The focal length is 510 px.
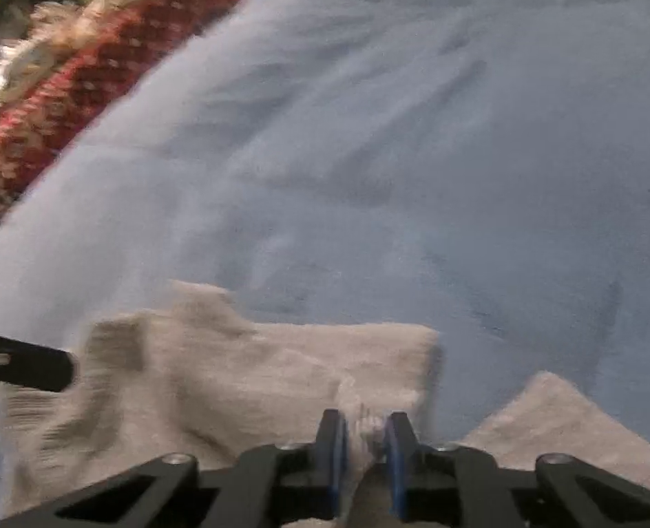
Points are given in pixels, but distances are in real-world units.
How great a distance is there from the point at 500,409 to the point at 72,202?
393 mm

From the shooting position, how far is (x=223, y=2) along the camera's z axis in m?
1.329

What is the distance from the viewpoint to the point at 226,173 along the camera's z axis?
0.364 m

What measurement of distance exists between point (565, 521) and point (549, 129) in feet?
0.802

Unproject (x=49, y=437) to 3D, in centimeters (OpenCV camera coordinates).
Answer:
(-12.7, 7.5, 20.3)

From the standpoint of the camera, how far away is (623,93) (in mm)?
256

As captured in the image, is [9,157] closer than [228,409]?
No

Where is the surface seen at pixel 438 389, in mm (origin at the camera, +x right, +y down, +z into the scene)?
(42, 46, 185)

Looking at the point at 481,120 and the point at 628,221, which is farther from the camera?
the point at 481,120

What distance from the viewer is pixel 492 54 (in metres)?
0.352

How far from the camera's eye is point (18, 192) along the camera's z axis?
1.025m

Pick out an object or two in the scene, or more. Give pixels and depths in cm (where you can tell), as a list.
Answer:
- grey garment (272, 369)
- red patterned cloth (37, 108): 100.9 cm

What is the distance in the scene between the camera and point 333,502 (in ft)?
0.278

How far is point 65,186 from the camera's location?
17.71 inches

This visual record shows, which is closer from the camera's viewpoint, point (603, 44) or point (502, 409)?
point (502, 409)

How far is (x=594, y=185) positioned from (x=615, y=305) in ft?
0.235

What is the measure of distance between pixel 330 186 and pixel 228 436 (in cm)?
17.2

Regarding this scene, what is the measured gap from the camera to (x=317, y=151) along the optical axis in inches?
13.36
